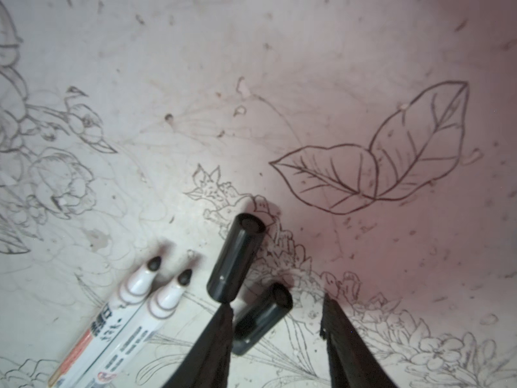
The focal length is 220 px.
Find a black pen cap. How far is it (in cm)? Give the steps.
Position in the image: (247, 229)
Endpoints: (218, 302), (253, 215)
Size in the image = √((253 - 218)² + (302 - 215)²) = 94 px
Real size ≈ 3.7 cm
Distance from the camera = focal length × real size / size in the image = 220 × 3.7 / 94 = 8.7 cm
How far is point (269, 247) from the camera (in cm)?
9.3
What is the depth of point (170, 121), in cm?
8.0
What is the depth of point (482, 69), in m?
0.065
